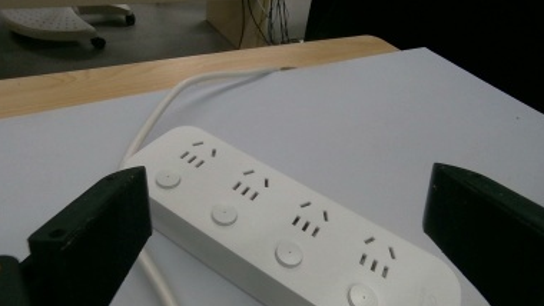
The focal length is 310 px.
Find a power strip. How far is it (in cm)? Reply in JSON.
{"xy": [335, 273], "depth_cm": 16.1}
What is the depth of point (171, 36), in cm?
175.1
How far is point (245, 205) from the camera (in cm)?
18.3
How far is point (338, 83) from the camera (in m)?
0.360
